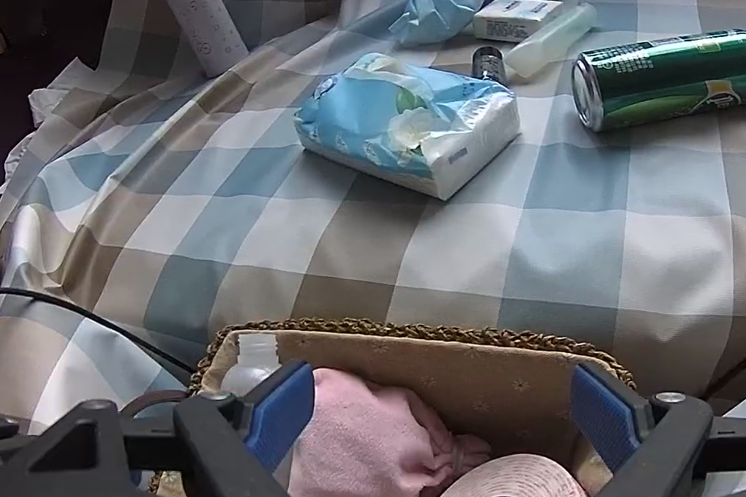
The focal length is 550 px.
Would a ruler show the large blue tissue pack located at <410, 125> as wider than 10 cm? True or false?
false

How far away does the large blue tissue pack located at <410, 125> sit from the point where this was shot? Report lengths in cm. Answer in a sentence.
The large blue tissue pack located at <410, 125> has a depth from the camera of 34.0 cm.

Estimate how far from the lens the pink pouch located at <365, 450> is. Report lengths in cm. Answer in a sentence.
The pink pouch located at <365, 450> appears at a camera distance of 25.4 cm.

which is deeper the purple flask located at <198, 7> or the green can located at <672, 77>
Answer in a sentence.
Between the purple flask located at <198, 7> and the green can located at <672, 77>, the more distant from the lens is the purple flask.

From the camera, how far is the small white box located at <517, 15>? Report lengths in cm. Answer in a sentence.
The range from the camera to the small white box located at <517, 15> is 47.4 cm.

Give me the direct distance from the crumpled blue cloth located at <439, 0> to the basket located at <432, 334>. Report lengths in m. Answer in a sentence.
The segment joining the crumpled blue cloth located at <439, 0> and the basket located at <432, 334> has a length of 0.358 m.

